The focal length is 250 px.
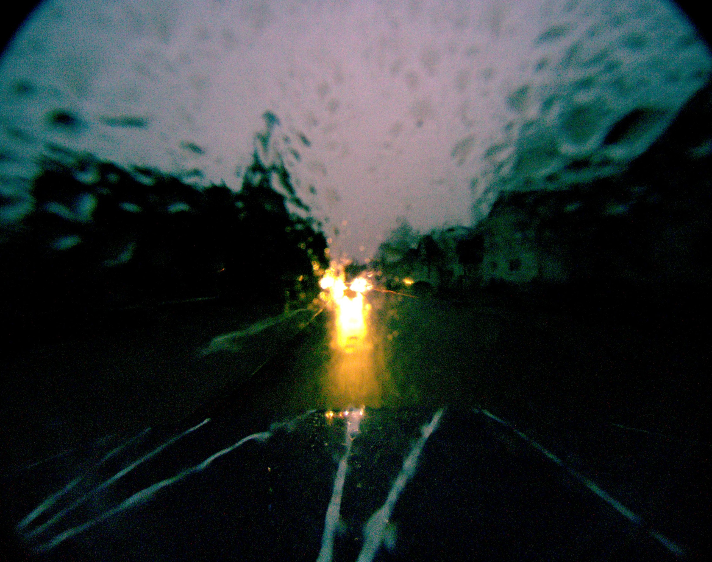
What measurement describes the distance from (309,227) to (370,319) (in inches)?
516

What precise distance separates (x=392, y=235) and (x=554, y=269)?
2665 cm

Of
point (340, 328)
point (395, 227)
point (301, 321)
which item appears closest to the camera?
point (340, 328)

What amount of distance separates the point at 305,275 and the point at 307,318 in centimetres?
1240

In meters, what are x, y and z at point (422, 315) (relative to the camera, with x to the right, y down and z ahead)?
(3.19, 1.55, 12.23)

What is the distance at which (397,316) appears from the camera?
1185 cm

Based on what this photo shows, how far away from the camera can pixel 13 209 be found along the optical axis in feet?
40.5

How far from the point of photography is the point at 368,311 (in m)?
14.0

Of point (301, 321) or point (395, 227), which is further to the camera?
point (395, 227)

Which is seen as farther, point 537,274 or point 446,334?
point 537,274

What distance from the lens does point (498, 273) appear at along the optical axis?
25768 millimetres

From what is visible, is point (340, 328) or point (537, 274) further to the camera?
point (537, 274)

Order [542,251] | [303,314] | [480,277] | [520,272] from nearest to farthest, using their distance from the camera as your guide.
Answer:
[303,314] → [542,251] → [520,272] → [480,277]

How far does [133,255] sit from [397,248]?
37939mm

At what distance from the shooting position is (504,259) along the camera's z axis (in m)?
24.8

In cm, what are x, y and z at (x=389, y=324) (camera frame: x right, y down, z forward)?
(124, 157, 965)

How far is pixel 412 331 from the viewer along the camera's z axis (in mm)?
8374

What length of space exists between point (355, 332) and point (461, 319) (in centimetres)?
541

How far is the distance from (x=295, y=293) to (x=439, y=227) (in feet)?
54.2

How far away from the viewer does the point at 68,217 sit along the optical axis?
43.5 ft

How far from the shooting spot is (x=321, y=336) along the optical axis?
7567 millimetres

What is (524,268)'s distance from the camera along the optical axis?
21.9 m

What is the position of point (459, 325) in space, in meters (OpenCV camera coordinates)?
(3.94, 1.61, 9.63)
